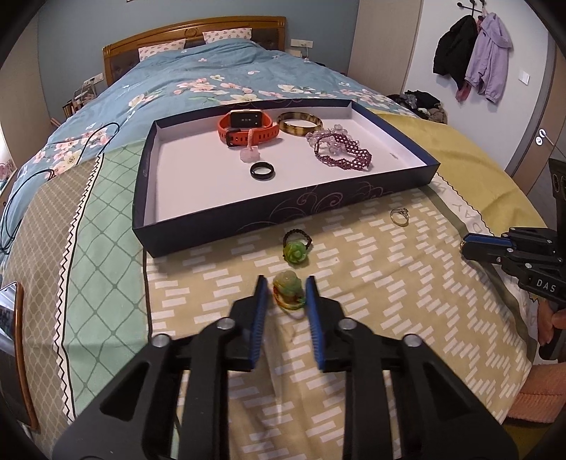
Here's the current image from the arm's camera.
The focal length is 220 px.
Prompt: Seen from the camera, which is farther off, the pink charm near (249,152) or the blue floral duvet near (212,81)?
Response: blue floral duvet

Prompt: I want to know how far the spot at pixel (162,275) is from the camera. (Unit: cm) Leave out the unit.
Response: 12.6

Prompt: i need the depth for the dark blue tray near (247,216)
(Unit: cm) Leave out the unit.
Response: 14.2

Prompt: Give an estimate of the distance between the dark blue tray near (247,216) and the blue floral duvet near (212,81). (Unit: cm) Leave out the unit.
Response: 75.6

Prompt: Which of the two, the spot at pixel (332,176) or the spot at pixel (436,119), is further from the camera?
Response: spot at pixel (436,119)

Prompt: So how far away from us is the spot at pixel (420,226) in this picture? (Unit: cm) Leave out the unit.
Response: 17.5

